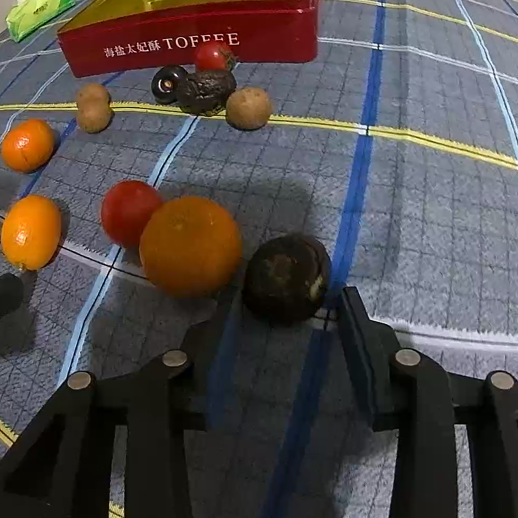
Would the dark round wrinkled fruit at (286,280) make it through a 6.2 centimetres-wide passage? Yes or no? yes
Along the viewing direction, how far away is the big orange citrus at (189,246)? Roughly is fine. Its depth is about 11 centimetres.
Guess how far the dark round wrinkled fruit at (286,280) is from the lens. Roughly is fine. The depth is 11 centimetres.
